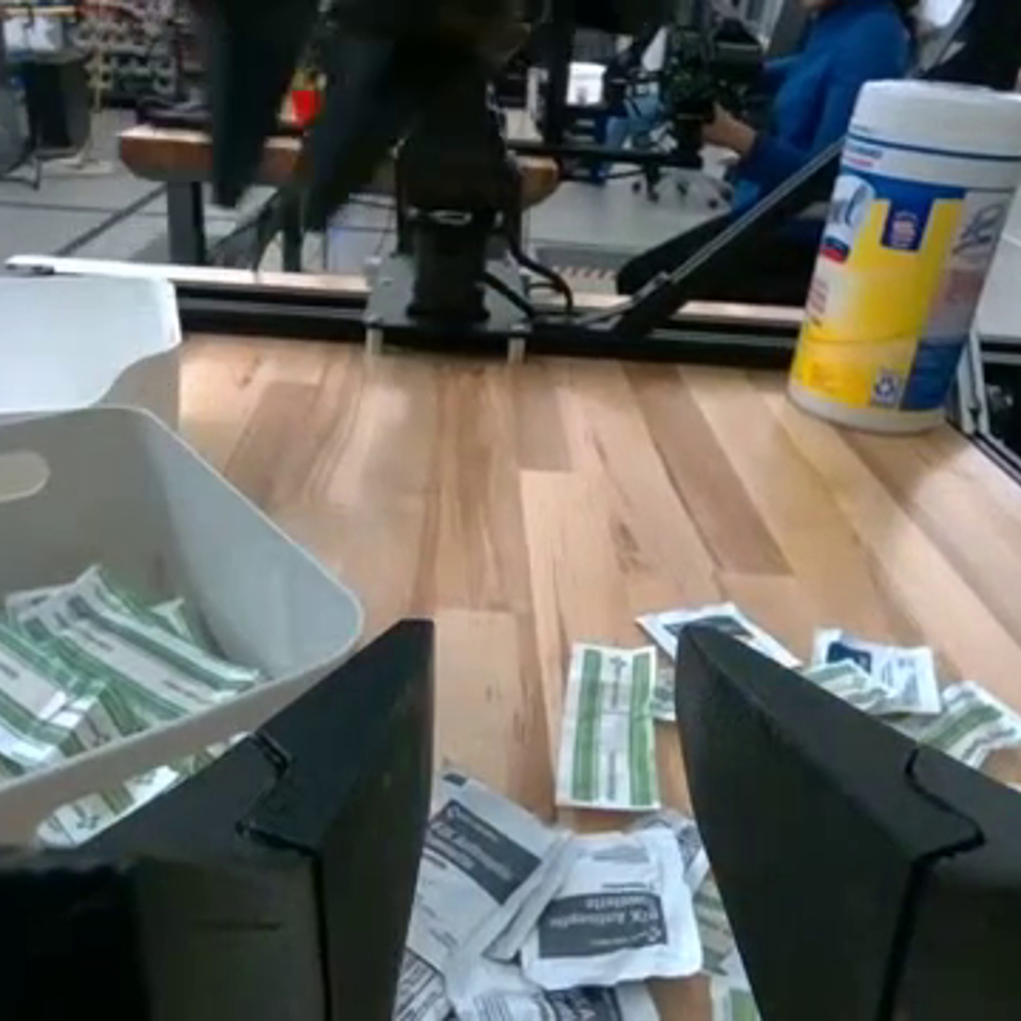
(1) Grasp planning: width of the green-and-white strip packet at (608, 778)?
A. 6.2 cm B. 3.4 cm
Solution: B. 3.4 cm
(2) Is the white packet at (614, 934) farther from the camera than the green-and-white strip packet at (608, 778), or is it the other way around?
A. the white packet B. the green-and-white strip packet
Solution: B. the green-and-white strip packet
